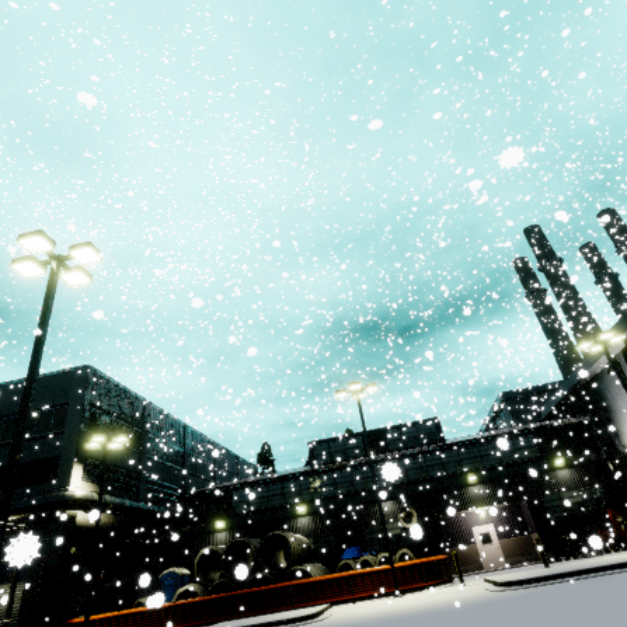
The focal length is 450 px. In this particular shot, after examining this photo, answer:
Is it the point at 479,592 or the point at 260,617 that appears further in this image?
the point at 260,617

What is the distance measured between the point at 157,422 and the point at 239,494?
9215 millimetres

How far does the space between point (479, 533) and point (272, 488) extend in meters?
14.7

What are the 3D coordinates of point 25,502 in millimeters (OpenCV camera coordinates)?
(-15887, 10282, 25948)

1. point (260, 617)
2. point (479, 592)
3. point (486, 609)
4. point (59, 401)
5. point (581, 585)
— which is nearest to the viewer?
point (486, 609)

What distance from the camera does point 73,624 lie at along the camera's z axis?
24739mm

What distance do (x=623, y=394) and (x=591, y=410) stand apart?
14.3 feet

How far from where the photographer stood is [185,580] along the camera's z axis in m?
30.3

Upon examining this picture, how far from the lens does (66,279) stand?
1368 cm

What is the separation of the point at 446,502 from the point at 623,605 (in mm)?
22654

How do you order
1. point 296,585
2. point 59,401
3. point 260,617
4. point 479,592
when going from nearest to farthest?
point 479,592, point 260,617, point 296,585, point 59,401

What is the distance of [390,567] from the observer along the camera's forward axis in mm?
23324

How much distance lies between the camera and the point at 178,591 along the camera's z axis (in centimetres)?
2696

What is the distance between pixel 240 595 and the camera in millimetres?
23918

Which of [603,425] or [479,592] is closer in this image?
[479,592]

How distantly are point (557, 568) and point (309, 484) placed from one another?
697 inches

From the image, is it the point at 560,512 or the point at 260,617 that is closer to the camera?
the point at 260,617

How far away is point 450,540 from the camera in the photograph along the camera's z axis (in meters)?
32.9

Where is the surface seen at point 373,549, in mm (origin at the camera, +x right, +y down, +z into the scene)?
(4002, 15516, 31878)

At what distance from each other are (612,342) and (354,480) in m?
19.3

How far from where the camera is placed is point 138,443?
36059mm

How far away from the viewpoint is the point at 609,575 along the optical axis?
17050mm

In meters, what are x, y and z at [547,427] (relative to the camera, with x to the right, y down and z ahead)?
(16.61, 7.88, 33.01)
